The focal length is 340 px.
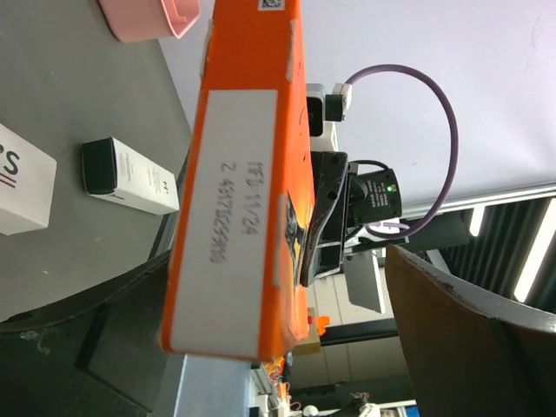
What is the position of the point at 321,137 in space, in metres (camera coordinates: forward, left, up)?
(0.313, -0.036, 0.066)

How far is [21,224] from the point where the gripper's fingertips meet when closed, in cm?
20.3

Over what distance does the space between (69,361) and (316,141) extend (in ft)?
0.892

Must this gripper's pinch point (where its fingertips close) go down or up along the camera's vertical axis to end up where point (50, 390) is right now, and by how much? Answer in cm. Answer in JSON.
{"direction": "down", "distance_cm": 1.7}

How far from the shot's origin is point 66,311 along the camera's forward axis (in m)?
0.078

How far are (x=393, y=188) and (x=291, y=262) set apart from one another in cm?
30.8

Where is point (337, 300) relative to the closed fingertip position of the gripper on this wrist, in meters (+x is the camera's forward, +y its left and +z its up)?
(3.480, -0.588, -0.956)

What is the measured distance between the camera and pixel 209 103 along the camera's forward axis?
0.270 feet

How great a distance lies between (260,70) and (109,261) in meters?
0.351

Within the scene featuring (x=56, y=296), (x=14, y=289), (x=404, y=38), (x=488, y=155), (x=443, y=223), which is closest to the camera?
(x=14, y=289)

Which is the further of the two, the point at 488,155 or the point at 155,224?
the point at 488,155

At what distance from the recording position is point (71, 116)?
1.130 feet

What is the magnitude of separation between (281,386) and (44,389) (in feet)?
3.735

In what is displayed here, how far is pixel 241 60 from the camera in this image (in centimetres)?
8.5

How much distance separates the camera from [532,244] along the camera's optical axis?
264.2 cm

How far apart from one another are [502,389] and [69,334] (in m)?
0.089

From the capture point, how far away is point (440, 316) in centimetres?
9.4

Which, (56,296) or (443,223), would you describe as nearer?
(56,296)

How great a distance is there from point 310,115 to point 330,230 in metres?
0.103

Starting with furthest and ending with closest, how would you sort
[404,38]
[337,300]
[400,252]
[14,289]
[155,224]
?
[337,300] > [404,38] > [155,224] > [14,289] > [400,252]

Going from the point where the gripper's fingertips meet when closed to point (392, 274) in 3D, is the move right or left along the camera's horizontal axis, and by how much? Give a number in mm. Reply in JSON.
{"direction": "right", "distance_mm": 43}

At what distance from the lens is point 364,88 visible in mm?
735

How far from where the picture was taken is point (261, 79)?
0.274 ft

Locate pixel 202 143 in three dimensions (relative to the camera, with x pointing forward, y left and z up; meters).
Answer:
(0.079, 0.018, 0.015)

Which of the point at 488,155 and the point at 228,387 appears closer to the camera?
the point at 228,387

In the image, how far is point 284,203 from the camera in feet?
0.242

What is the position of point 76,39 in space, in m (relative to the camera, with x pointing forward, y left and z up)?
(0.372, 0.229, 0.188)
